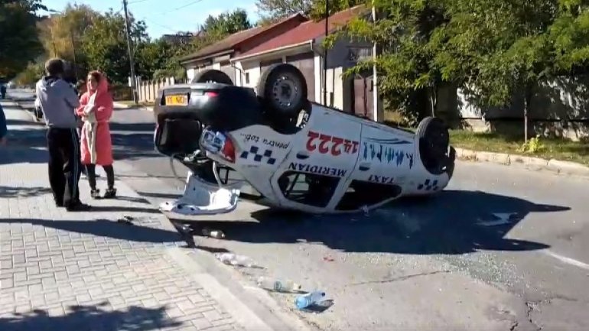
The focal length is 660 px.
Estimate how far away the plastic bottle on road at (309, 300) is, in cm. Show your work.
Opposite edges: (294, 303), (325, 295)
Actual size ≈ 24.2 cm
Apparent size = √((325 − 294)² + (303 − 295)²) = 32 px
Distance from the camera = focal length × actual size / apparent size = 660 × 24.2 / 32 = 499.1 cm
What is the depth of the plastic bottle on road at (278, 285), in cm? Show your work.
Opposite edges: (256, 281), (300, 289)
Actual size ≈ 35.9 cm
Apparent size = √((300 − 256)² + (289 − 281)²) = 45 px
Distance from the camera = focal length × actual size / apparent size = 660 × 35.9 / 45 = 526.5 cm
